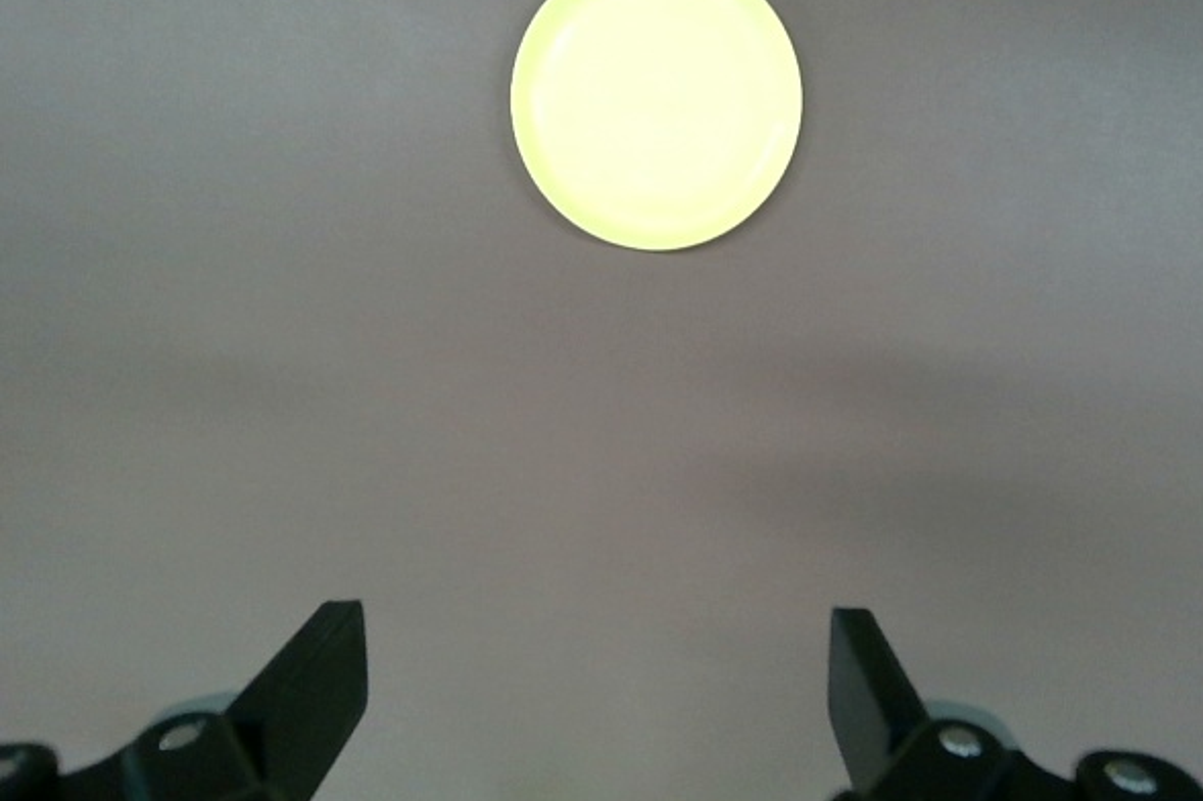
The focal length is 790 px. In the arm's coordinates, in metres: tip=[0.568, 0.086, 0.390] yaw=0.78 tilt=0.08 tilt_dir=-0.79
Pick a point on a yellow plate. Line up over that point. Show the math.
Yellow plate: pixel (656, 72)
Spot straight below the gripper: (637, 312)
Offset right in the picture ~ 0.015 m
Offset up in the picture ~ 0.158 m
Picture right, in the arm's axes = (cos(yaw), sin(yaw)) = (cos(0.78), sin(0.78)) = (0.711, 0.703)
Picture up, in the arm's axes = (-sin(yaw), cos(yaw)) = (-0.703, 0.711)
Move = offset right * picture right + offset up * picture up = 0.015 * (0.711, 0.703) + 0.158 * (-0.703, 0.711) = (-0.100, 0.123) m
Goal = tip + move = (0.568, 0.086) + (-0.100, 0.123) = (0.468, 0.209) m
Length of the move = sqrt((-0.100)**2 + 0.123**2) = 0.159 m
Lined up before the move (within 0.02 m)? 0.159 >= 0.02, so no
